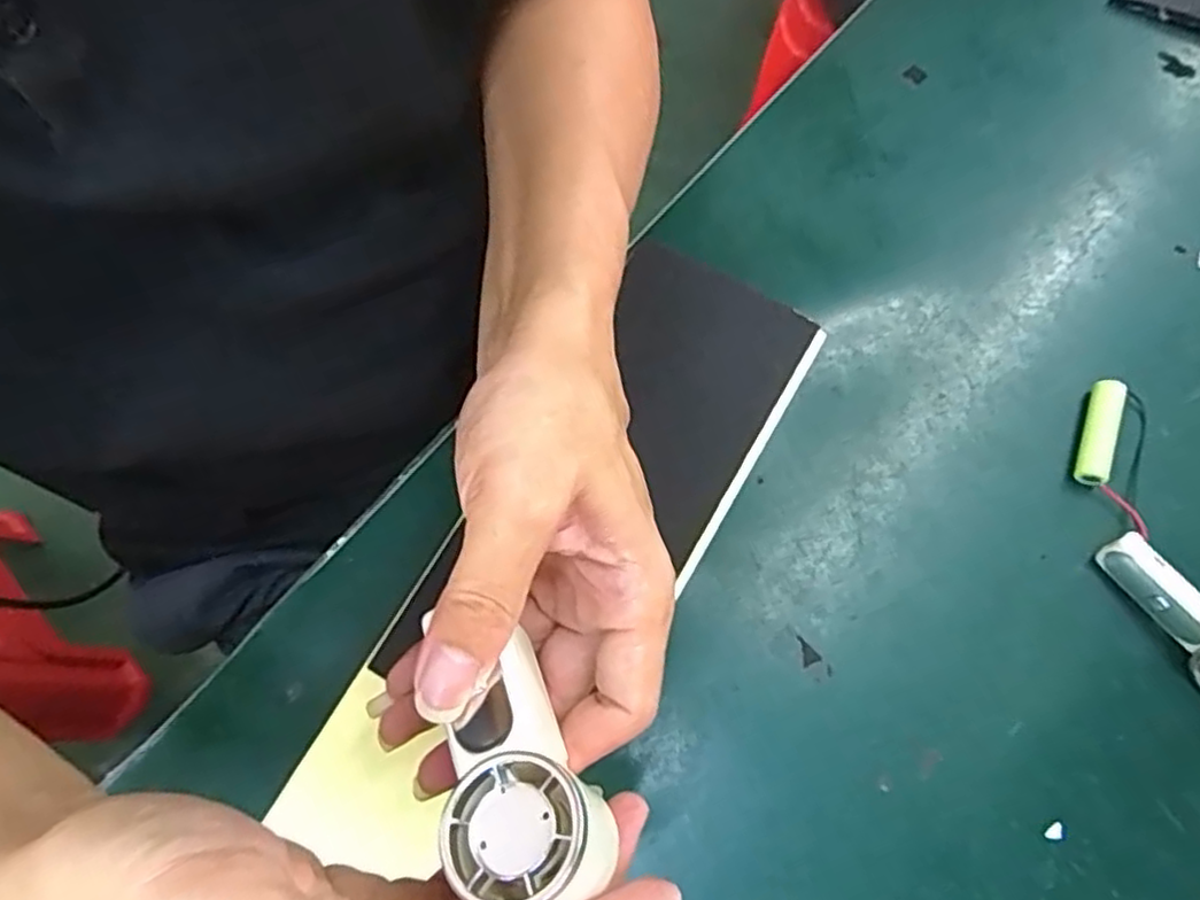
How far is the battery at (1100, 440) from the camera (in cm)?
36.9
